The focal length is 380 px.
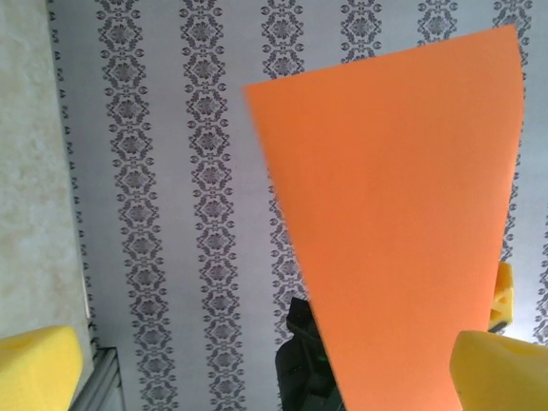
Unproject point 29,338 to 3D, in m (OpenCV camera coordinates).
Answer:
(-0.055, 0.030, 0.082)

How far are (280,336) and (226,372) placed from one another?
0.415 feet

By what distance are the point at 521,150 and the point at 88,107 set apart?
2.562 feet

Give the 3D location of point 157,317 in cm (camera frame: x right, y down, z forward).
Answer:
(-21.8, 20.9, 68.9)

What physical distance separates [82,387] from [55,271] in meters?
0.197

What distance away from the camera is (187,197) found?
26.04 inches

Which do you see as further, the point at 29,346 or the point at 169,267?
the point at 169,267

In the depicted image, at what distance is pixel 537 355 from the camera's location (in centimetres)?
7.6

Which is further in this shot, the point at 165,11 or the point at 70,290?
the point at 165,11

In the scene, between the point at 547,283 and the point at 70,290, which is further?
the point at 547,283

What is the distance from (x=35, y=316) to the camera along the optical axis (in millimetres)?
428

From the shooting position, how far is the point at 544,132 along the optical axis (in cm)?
70.6

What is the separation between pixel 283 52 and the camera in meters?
0.639

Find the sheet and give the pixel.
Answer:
(402,236)

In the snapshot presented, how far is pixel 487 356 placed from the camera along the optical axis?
0.264ft

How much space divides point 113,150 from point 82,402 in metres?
0.396

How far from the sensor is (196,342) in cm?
70.6

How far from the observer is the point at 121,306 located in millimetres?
676
